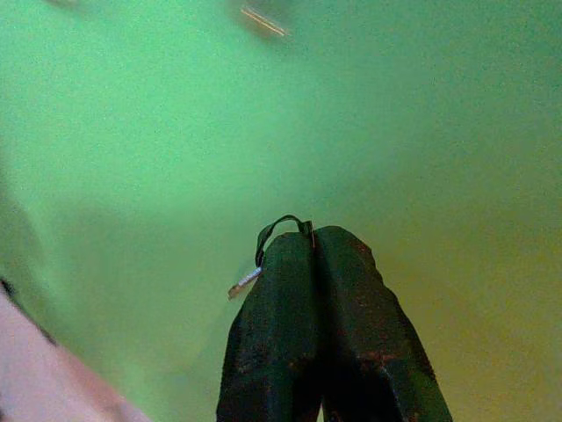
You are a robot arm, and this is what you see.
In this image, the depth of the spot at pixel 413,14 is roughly 82 mm.
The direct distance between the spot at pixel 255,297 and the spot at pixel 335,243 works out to 26 mm.
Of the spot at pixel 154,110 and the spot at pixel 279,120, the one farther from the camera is the spot at pixel 154,110.
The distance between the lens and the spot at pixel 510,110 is 80 mm.
